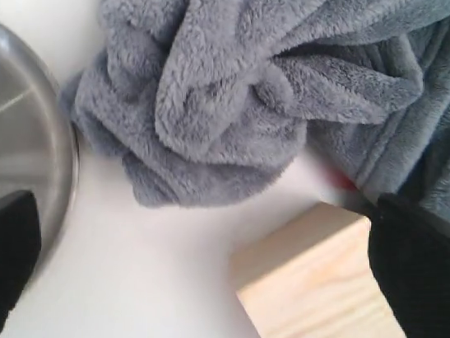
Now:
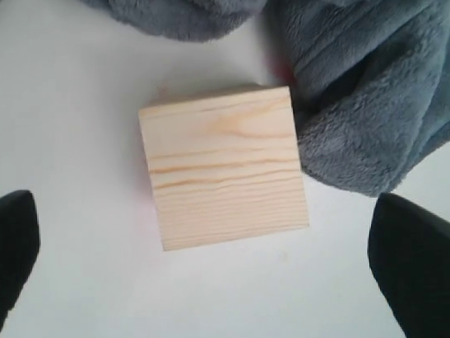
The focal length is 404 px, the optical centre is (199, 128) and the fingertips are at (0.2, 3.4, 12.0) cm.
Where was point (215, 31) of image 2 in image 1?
[269, 179]
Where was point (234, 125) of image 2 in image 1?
[332, 272]
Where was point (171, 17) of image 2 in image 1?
[230, 189]
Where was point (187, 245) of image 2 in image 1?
out of view
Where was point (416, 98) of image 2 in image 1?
out of view
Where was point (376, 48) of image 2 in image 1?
[429, 142]
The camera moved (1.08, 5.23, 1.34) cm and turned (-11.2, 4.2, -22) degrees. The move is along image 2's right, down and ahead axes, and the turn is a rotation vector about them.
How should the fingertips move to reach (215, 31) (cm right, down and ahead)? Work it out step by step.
Same point in image 1: (269, 179)
Lens distortion: small
Corrected for the turn = (269, 179) rotated by (11.2, -4.2, 22) degrees = (230, 118)
Parallax in y = 118 − 31 = 87 px
Pixels from centre = 118 − 128 = -10 px
Depth = (focal length × move down − pixels from centre × move ahead) / parallax = (404 × 5.23 − (-10) × 1.34) / 87 = (2112.92 − (-13.4)) / 87 = 2126.32 / 87 = 24.4 cm
Right of the camera = (x − centre x) × depth / focal length = (215 − 199) × 24.4 / 404 = 1.0 cm
Down from the camera = (y − centre y) × depth / focal length = (31 − 128) × 24.4 / 404 = -5.9 cm
From the fingertips = (right, down, depth) − fingertips = (1.0, -5.9, 24.4) − (0.2, 3.4, 12.0) = (0.8, -9.3, 12.4) cm
If I closed now, would that point be between the fingertips? no
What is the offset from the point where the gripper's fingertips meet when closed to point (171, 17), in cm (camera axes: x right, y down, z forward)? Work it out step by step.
Same point in image 1: (230, 189)
Lens distortion: small
Corrected for the turn = (230, 189) rotated by (11.2, -4.2, 22) degrees = (191, 113)
Parallax in y = 113 − 17 = 96 px
Pixels from centre = 113 − 128 = -15 px
Depth = (focal length × move down − pixels from centre × move ahead) / parallax = (404 × 5.23 − (-15) × 1.34) / 96 = (2112.92 − (-20.1)) / 96 = 2133.02 / 96 = 22.2 cm
Right of the camera = (x − centre x) × depth / focal length = (171 − 199) × 22.2 / 404 = -1.5 cm
Down from the camera = (y − centre y) × depth / focal length = (17 − 128) × 22.2 / 404 = -6.1 cm
From the fingertips = (right, down, depth) − fingertips = (-1.5, -6.1, 22.2) − (0.2, 3.4, 12.0) = (-1.7, -9.5, 10.2) cm
If I closed now, would that point be between the fingertips? no
